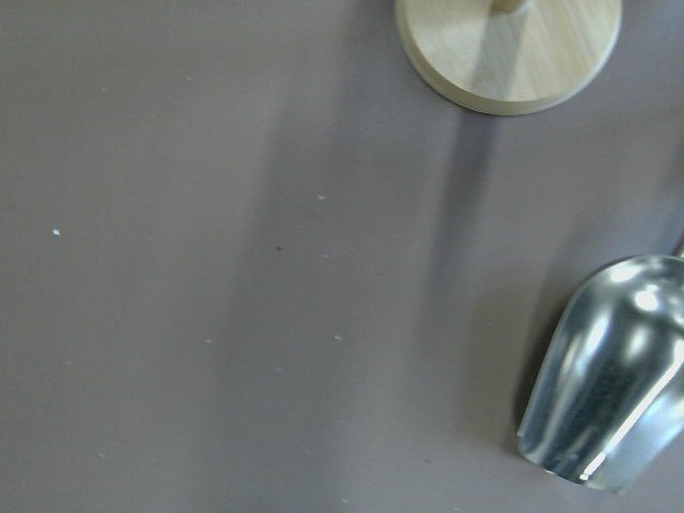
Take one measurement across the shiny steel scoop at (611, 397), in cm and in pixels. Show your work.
Physical size: about 14.4 cm
Opposite edges: (581, 483), (662, 255)
Size in pixels = sqrt((662 - 581)^2 + (483 - 255)^2) = 242 px
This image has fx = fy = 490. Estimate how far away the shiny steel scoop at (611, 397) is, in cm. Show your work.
Distance from the camera = focal length * physical size / size in pixels = 490 * 14.4 / 242 = 29.2 cm
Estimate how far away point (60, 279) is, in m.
0.32
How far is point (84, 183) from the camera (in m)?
0.33
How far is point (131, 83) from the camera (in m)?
0.33
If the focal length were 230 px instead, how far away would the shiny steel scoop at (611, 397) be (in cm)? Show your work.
Distance from the camera = focal length * physical size / size in pixels = 230 * 14.4 / 242 = 13.7 cm
